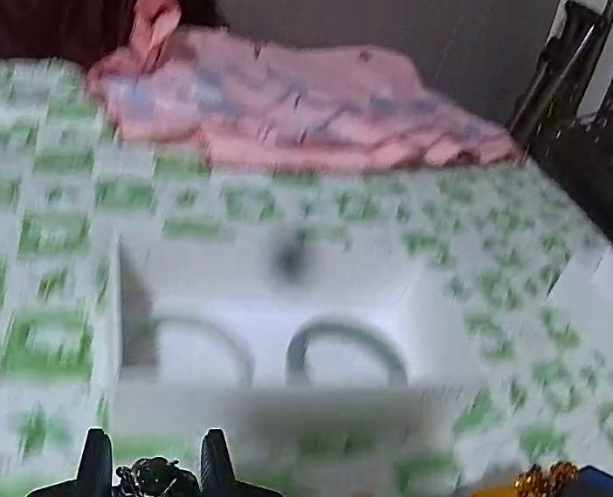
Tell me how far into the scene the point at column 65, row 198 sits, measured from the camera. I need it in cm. About 33.8 centimetres.
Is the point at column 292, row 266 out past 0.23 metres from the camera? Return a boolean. True
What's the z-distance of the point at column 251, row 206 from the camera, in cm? The point at column 251, row 206 sits about 39.9 centimetres away.
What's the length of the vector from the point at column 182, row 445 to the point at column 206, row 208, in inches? Close to 7.7 inches.
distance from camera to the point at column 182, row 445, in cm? Maybe 22.1 centimetres.
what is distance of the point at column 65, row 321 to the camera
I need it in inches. About 10.0 inches.
